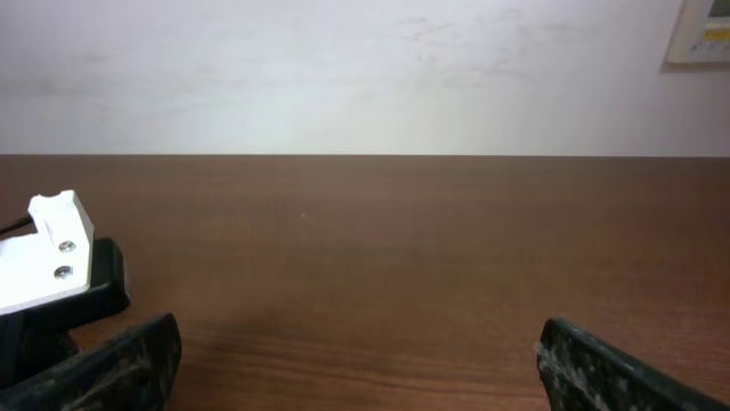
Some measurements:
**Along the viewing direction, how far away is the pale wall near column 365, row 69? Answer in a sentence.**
The camera's distance to the pale wall near column 365, row 69 comes out to 56.3 cm.

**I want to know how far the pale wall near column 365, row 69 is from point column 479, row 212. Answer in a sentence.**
From the pale wall near column 365, row 69 to point column 479, row 212 it is 27.7 cm.

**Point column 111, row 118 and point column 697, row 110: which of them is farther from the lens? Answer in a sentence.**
Between point column 111, row 118 and point column 697, row 110, the more distant from the lens is point column 111, row 118.

